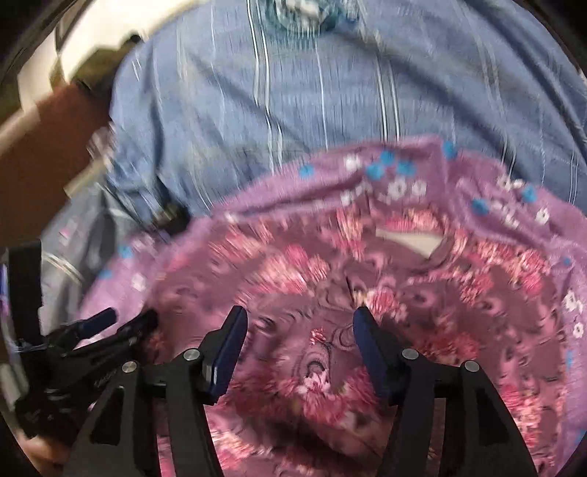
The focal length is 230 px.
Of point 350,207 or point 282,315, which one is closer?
point 282,315

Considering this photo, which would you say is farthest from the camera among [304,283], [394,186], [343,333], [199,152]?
[199,152]

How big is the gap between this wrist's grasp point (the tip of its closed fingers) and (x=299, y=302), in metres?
0.061

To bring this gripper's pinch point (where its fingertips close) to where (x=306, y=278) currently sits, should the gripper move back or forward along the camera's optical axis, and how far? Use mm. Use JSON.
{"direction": "forward", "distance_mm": 81}

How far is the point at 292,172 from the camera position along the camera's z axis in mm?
311

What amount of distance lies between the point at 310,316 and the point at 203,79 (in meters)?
0.405

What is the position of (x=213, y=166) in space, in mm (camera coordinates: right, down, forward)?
(-145, -148, 351)

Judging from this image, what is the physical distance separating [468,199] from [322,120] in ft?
0.713

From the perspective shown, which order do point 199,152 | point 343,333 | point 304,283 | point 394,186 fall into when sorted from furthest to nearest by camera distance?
1. point 199,152
2. point 394,186
3. point 304,283
4. point 343,333

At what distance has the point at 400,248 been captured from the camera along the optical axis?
20.3cm

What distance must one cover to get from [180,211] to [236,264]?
22.5 centimetres

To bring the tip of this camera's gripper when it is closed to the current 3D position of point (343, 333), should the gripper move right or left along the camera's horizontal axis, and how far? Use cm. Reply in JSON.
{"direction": "right", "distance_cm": 3.4}

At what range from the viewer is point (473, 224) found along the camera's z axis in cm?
17.0

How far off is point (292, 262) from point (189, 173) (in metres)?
0.288

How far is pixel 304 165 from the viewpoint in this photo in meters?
0.303

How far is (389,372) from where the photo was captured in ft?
0.219

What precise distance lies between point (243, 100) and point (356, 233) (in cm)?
26.5

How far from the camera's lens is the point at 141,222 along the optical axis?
14.12 inches

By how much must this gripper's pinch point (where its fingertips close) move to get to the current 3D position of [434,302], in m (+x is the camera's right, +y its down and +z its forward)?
(0.107, 0.004, 0.019)

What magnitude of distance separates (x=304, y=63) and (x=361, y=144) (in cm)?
15.4

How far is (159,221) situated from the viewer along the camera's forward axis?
0.370 metres

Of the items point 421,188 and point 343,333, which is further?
point 421,188

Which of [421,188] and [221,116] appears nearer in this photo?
[421,188]

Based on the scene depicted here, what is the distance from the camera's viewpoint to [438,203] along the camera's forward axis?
0.211 m

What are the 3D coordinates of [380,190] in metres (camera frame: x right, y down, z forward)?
(0.113, -0.082, 0.280)

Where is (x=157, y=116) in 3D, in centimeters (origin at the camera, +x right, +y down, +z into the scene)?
(-27.8, -26.7, 32.2)

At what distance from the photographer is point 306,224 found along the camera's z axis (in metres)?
0.271
